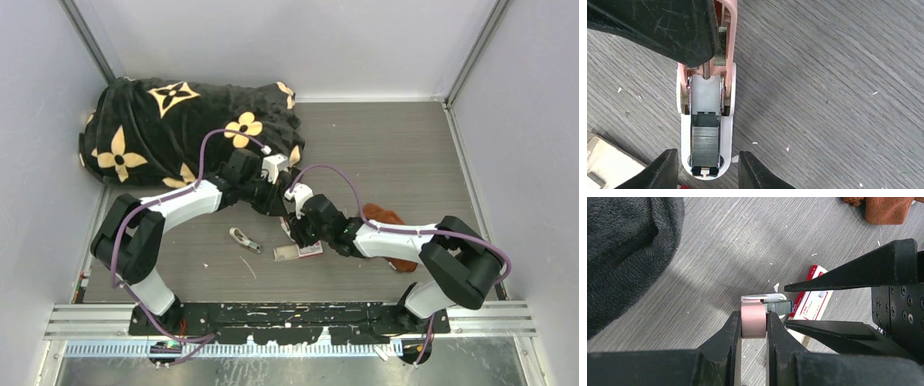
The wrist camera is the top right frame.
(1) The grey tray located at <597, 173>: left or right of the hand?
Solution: left
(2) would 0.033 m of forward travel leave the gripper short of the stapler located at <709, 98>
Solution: no
